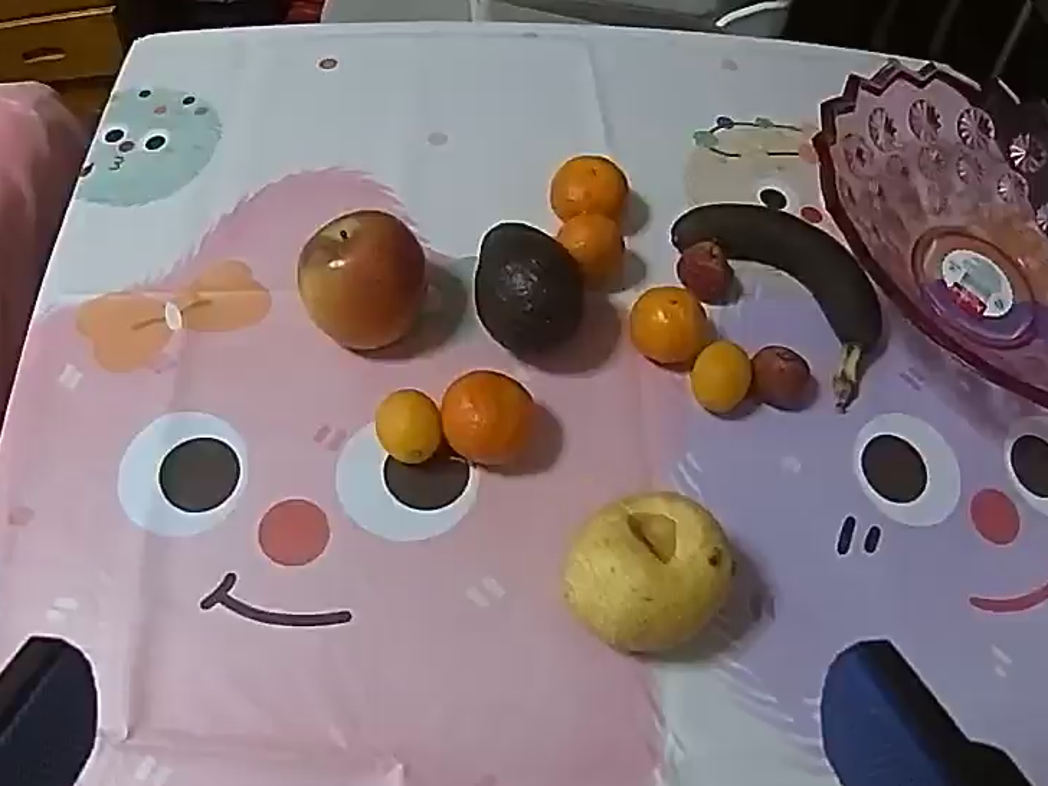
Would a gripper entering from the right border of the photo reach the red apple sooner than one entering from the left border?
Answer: No.
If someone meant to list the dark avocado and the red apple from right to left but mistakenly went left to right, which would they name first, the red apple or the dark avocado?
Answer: The red apple.
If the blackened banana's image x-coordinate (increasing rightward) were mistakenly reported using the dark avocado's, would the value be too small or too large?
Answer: Too small.
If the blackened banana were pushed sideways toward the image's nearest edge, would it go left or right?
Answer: Right.
